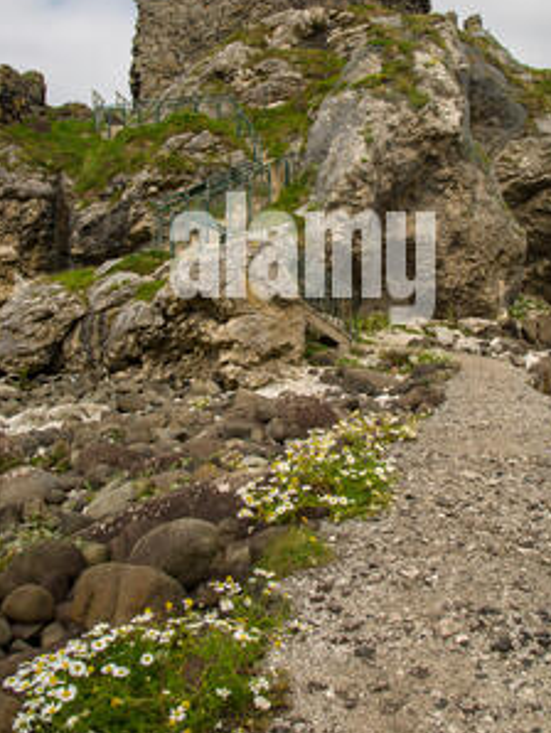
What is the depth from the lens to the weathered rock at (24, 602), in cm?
443.8
